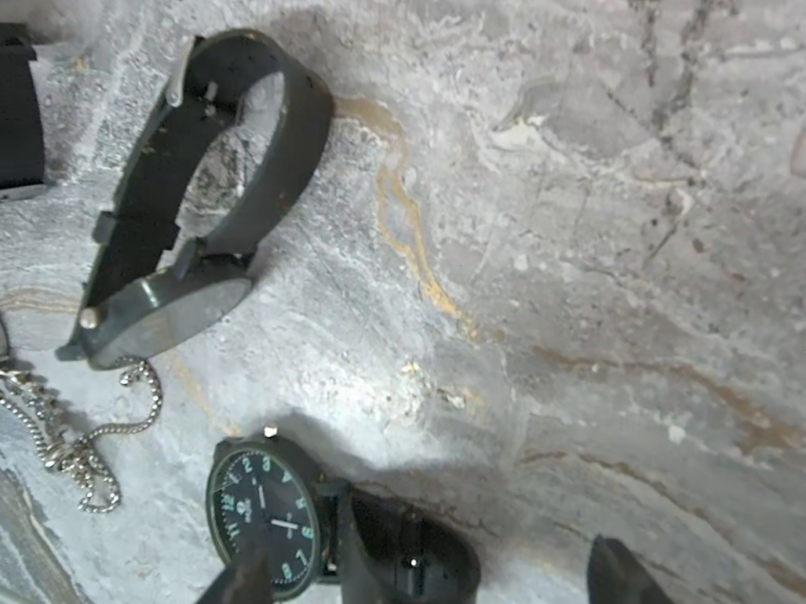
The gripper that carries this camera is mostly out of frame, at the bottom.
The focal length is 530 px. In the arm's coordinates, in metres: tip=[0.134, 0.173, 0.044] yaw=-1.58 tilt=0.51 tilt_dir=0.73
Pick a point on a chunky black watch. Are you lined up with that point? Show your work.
Chunky black watch: at (145, 307)
Going straight down, the gripper lands at: (491, 483)
Gap right in the image ≈ -0.068 m
Gap up in the image ≈ 0.040 m
Image right, in the arm's axes = (cos(yaw), sin(yaw)) = (cos(-1.58), sin(-1.58)) = (-0.009, -1.000)
Image up, in the arm's axes = (-sin(yaw), cos(yaw)) = (1.000, -0.009)
Move = gap right × image right + gap up × image up = -0.068 × (-0.009, -1.000) + 0.040 × (1.000, -0.009) = (0.041, 0.068) m
Goal = tip + move = (0.134, 0.173) + (0.041, 0.068) = (0.175, 0.241) m
Distance to move = √(0.041² + 0.068²) = 0.079 m
Lined up (within 0.02 m)? 0.079 ≥ 0.02, so no
